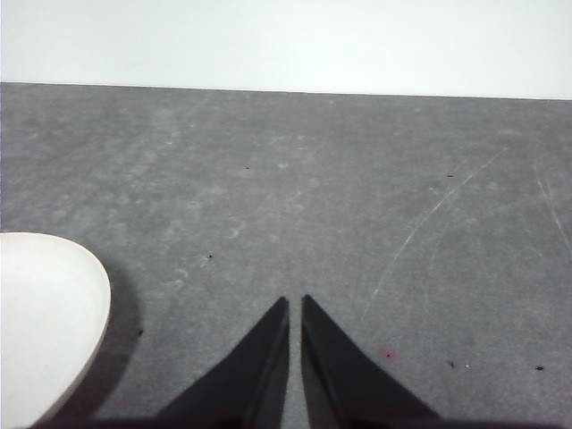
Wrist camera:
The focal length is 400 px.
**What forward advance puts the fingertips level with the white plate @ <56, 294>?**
14 centimetres

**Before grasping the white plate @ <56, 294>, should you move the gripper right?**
no

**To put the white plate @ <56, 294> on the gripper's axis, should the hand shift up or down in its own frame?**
down

